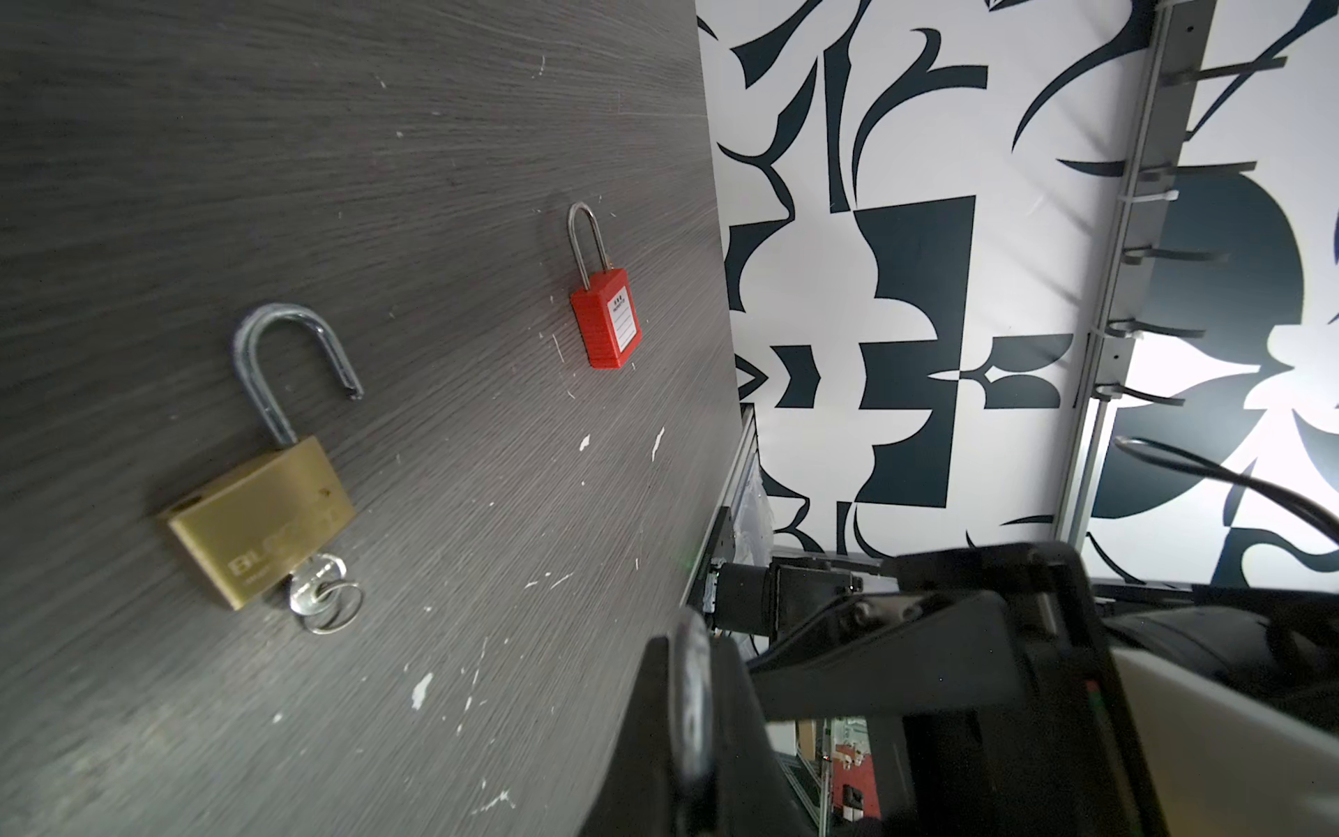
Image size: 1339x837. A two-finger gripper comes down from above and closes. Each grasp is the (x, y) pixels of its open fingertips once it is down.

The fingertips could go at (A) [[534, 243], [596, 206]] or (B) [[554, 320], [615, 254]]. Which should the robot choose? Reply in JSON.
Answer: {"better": "B", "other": "off_balance"}

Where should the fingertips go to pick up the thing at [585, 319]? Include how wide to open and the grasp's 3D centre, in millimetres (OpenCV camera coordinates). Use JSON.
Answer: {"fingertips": [[561, 332], [612, 250]], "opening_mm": 81, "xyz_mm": [-58, -63, 278]}

